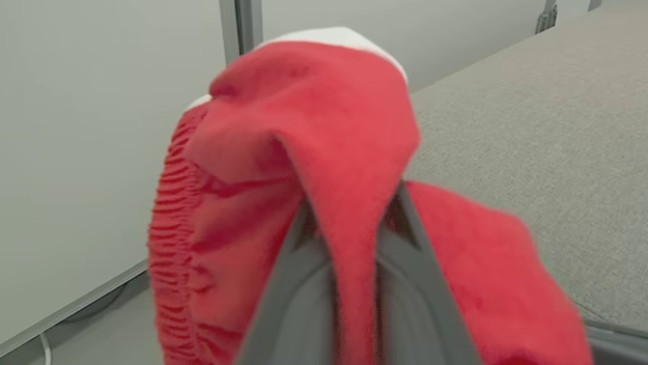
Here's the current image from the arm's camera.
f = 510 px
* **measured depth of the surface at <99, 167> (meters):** 0.686
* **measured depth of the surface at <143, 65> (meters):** 0.669
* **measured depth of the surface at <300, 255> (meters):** 0.078
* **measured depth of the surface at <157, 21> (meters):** 0.655
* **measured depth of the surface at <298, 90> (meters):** 0.101
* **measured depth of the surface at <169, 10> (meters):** 0.660
